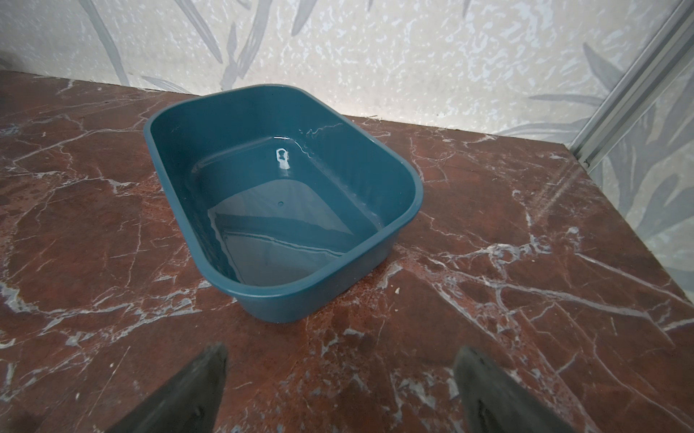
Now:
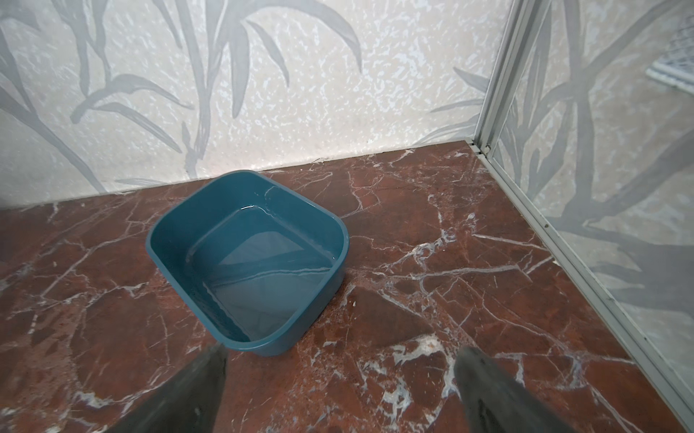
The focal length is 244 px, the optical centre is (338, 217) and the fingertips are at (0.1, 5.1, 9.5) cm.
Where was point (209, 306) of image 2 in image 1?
[204, 231]
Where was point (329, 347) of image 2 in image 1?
[352, 338]
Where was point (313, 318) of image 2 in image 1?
[338, 291]
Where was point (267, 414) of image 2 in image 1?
[241, 405]
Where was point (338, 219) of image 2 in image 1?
[410, 167]
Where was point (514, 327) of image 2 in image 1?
[648, 405]
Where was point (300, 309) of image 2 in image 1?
[324, 270]
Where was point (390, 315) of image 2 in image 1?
[448, 323]
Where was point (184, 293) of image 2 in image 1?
[177, 205]
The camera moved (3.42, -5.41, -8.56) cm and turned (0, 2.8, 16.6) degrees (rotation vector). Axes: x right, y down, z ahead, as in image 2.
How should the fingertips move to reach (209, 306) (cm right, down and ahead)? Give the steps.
Same point in image 1: (204, 231)
Lens distortion: small, but non-square pixels can throw off triangulation
Estimated depth ≈ 30.0 cm
Right of the camera ≈ -15.9 cm
Down from the camera ≈ 10.2 cm
From the fingertips = (right, down, depth) - fingertips = (-15.9, 10.2, 30.0) - (0.1, 5.1, 9.5) = (-16.0, 5.1, 20.5) cm
Would the fingertips close on that exact spot? no
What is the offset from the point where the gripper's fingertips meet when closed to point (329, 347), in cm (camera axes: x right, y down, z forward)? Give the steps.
Same point in image 1: (352, 338)
Lens distortion: small
Without the rotation = (352, 338) rotated by (0, -2.8, -16.6) degrees = (374, 330)
Shift in x = 374 - 329 = 45 px
Pixels from centre = 374 - 338 = 36 px
Depth = (focal length · move right - pixels from centre · move ahead) / shift = (244 · 3.42 - 36 · (-8.56)) / 45 = (834.48 - (-308.16)) / 45 = 1142.64 / 45 = 25.4 cm
Right of the camera ≈ -0.9 cm
Down from the camera ≈ 12.5 cm
From the fingertips = (right, down, depth) - fingertips = (-0.9, 12.5, 25.4) - (0.1, 5.1, 9.5) = (-1.0, 7.4, 15.9) cm
Would the fingertips close on that exact spot? no
